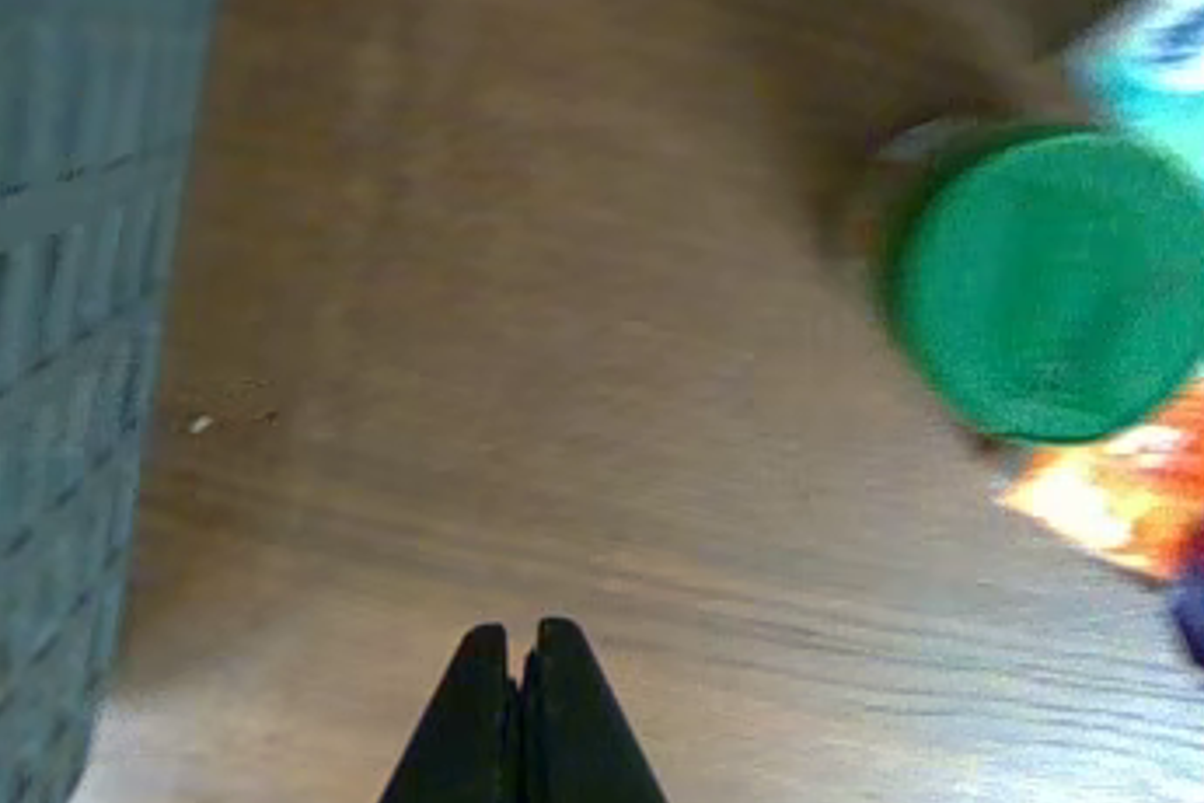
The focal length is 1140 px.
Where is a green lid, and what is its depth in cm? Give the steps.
Location: (1055, 295)
Edges: (928, 378), (1190, 181)
Size in pixels = √((1190 - 928)² + (378 - 181)²) = 328 px
True size ≈ 6.5 cm
Depth = focal length · true size / size in pixels = 1140 · 6.5 / 328 = 22.6 cm
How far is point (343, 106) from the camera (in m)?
0.322
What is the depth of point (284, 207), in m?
0.328
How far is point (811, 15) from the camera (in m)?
0.308
